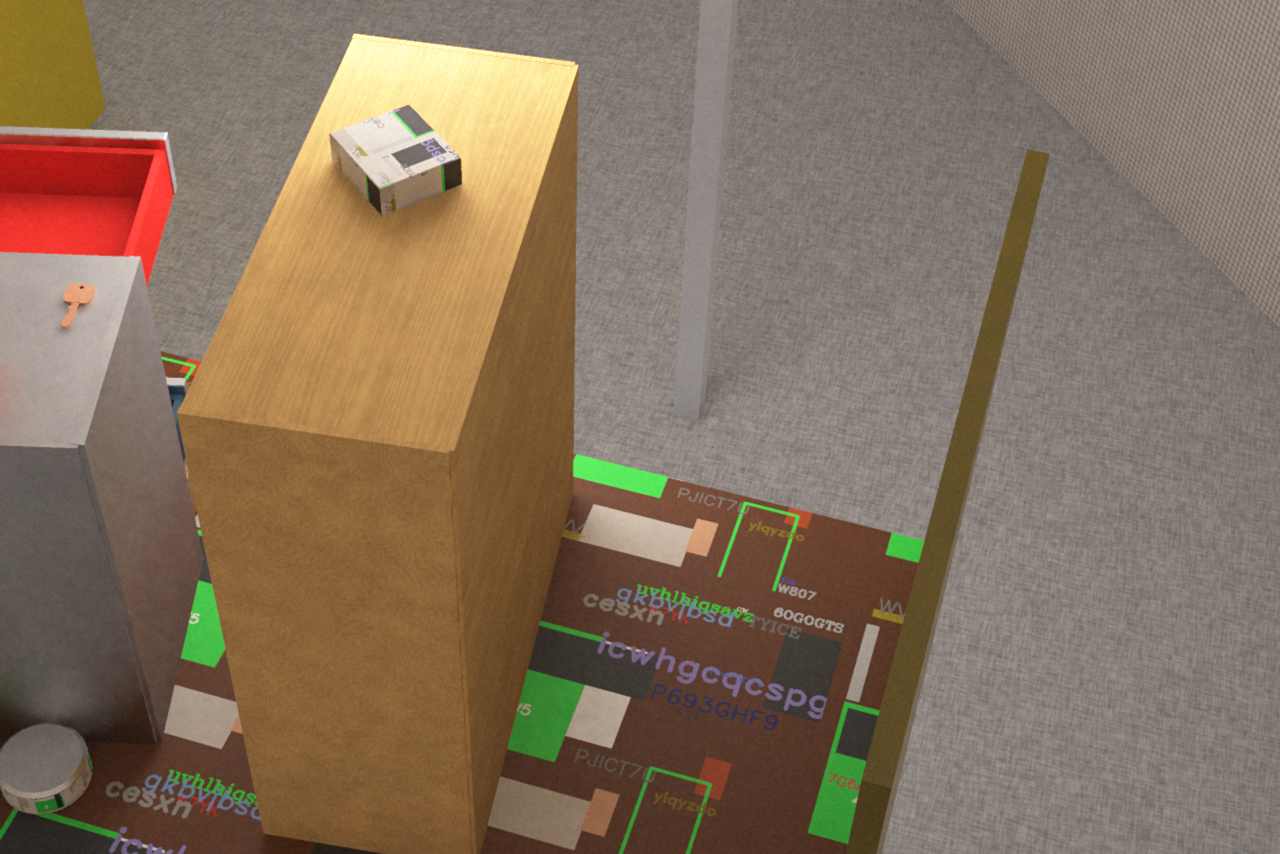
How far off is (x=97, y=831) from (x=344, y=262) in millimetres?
648

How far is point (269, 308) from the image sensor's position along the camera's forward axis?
1.46m

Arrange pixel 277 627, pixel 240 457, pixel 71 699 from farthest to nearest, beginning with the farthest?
1. pixel 71 699
2. pixel 277 627
3. pixel 240 457

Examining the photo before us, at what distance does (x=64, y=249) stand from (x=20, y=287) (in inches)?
6.40

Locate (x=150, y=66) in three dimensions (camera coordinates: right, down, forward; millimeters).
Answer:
(-977, -720, 3800)

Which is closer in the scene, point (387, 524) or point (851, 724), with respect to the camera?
point (387, 524)

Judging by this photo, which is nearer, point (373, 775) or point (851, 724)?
point (373, 775)

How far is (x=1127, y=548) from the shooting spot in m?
3.02

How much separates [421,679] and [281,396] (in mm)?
300

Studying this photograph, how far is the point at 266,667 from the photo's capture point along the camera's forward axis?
1591 mm

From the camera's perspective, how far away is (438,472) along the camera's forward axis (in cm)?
137.5

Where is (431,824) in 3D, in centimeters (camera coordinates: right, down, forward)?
(-18.9, 36.1, 172.8)

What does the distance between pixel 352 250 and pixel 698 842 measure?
2.201ft

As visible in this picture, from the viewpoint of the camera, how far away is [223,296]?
3347 millimetres

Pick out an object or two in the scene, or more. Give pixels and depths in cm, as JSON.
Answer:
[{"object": "can", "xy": [44, 768], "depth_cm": 179.0}]

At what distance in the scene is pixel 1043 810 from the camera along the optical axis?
267.8 centimetres

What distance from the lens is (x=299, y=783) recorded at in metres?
1.72

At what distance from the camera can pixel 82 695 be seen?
5.895 feet
